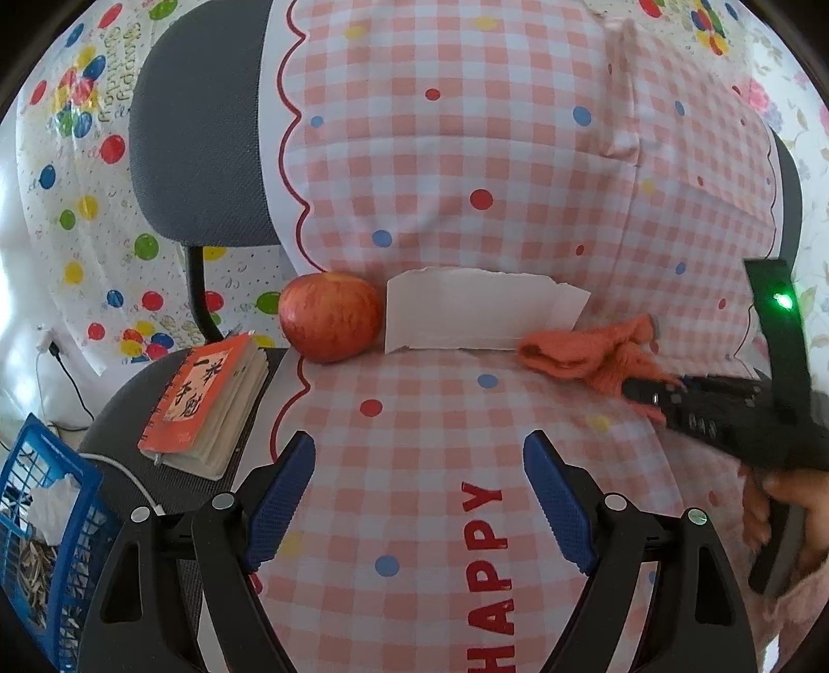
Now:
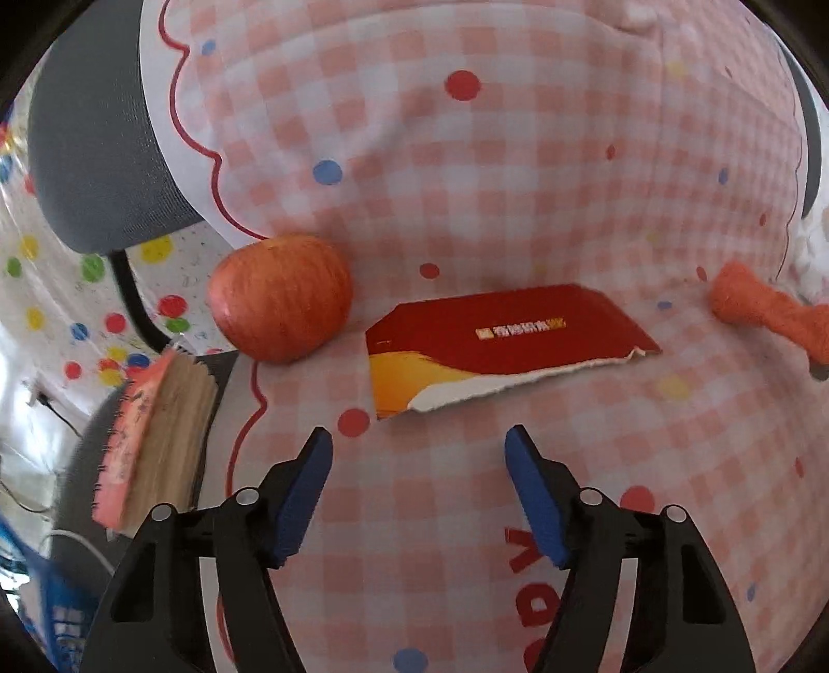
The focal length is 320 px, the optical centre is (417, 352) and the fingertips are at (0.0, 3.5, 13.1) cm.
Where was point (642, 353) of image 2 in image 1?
[577, 395]
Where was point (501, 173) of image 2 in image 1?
[497, 260]
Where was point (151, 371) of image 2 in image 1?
[218, 347]
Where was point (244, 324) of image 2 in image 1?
[307, 329]
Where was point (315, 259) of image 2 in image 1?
[364, 296]
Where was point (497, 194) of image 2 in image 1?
[492, 272]
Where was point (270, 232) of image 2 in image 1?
[329, 267]
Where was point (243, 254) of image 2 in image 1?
[314, 281]
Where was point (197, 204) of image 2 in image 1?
[281, 234]
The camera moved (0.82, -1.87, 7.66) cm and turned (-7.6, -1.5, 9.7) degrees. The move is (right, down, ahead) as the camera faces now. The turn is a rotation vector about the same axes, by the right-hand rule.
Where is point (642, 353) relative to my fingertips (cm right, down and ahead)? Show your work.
Same point in image 1: (577, 395)
Lens distortion: too large to triangulate
Depth by eye ≈ 14.2 cm
Right of the camera ≈ 12.1 cm
Down from the camera ≈ 0.1 cm
From the fingertips = (right, down, depth) - fingertips = (12.1, 0.1, 14.2) - (0.0, 3.5, 13.1) = (12.1, -3.4, 1.1) cm
Is that point where the fingertips would close? no
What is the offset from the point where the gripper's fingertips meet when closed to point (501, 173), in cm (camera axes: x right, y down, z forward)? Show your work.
Same point in image 1: (497, 260)
Lens distortion: too large to triangulate
Depth by eye ≈ 13.6 cm
Right of the camera ≈ 4.1 cm
Down from the camera ≈ -8.8 cm
From the fingertips = (right, down, depth) - fingertips = (4.1, -8.8, 13.6) - (0.0, 3.5, 13.1) = (4.1, -12.3, 0.5) cm
Is that point where the fingertips would close? no
